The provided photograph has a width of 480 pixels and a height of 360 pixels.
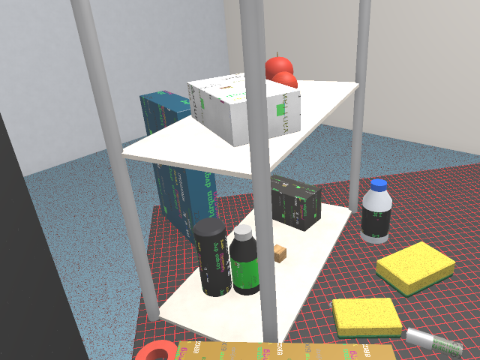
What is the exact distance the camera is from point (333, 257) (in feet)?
2.464

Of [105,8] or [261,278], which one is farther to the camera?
[105,8]

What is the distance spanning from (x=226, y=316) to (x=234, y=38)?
14.180ft

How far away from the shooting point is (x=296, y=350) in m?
0.495

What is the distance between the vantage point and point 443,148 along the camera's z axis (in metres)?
3.261

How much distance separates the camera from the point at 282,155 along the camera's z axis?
1.521 feet

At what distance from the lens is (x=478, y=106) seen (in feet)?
9.711

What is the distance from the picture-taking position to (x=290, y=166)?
10.370 feet

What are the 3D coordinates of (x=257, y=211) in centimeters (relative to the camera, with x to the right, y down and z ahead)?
(2.0, 3.5, 42.7)

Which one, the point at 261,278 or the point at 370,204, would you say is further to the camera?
the point at 370,204

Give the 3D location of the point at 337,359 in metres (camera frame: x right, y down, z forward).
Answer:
(0.121, 0.223, 0.478)

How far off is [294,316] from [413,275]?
0.212 m

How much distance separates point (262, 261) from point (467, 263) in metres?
0.466

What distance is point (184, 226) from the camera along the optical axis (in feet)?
2.737

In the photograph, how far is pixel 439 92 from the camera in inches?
123.11

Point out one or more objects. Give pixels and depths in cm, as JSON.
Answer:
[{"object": "box", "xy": [295, 202], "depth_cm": 81.2}, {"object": "sponge", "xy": [415, 268], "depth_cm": 65.7}]

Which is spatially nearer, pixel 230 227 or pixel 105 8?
pixel 230 227

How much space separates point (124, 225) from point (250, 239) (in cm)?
206.5
